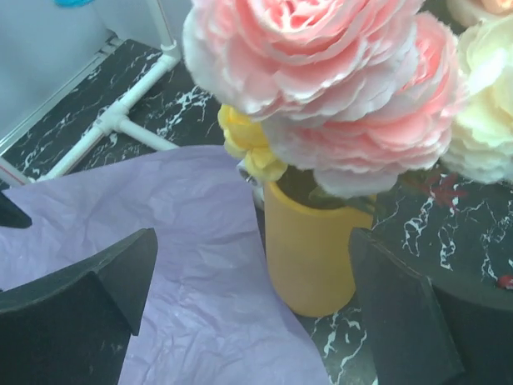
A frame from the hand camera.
Input: How far should you strafe to line up with the lilac paper @ (x=221, y=337)?
Output: left: 4.0 cm
Input: how far do the fingers have to go forward to get to the lilac paper @ (x=221, y=337)
Output: about 7.6 cm
Input: Sideways adjustment for the vase @ (x=309, y=231)?
Output: right: 5.0 cm
Input: Depth to the vase @ (x=309, y=231), please.
Output: about 28.3 cm
